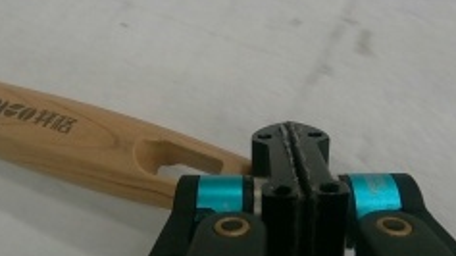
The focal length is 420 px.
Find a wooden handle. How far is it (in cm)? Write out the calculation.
Position in the image: (50, 133)
Endpoints: (56, 175), (78, 102)
Apparent size = √((78 − 56)² + (175 − 102)²) = 76 px
Actual size ≈ 2.3 cm
Distance from the camera = focal length × actual size / apparent size = 420 × 2.3 / 76 = 12.7 cm
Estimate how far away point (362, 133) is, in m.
0.124
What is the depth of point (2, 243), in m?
0.120
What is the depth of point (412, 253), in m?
0.063
